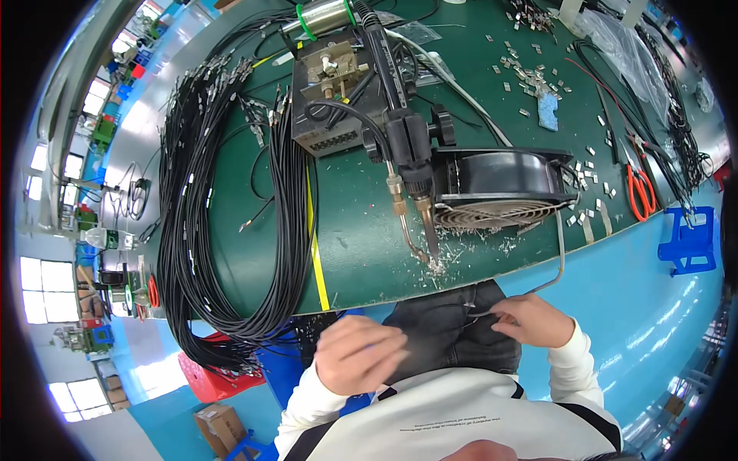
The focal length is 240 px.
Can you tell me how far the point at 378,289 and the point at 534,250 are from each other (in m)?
0.193

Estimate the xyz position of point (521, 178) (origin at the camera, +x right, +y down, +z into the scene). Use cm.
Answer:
(11.6, -4.3, 16.2)

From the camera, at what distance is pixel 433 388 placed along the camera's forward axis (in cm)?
30.8

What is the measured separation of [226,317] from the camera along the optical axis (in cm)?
29.4

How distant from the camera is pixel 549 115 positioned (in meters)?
0.234

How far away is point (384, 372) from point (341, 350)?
0.053m

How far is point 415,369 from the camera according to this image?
41.6 centimetres

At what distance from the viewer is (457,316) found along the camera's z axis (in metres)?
0.417

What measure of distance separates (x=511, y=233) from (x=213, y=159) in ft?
1.663

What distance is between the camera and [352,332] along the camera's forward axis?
22.8 centimetres

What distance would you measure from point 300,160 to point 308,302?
19.1 centimetres

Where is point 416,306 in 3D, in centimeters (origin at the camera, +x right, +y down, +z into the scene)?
(7.0, 13.8, 42.1)

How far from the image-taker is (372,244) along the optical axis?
0.280 meters

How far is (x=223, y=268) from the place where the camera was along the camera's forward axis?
340 millimetres

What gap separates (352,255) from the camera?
284 mm

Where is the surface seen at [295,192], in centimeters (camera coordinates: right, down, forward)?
(-10.9, -5.2, 29.6)

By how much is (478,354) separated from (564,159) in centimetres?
40.4
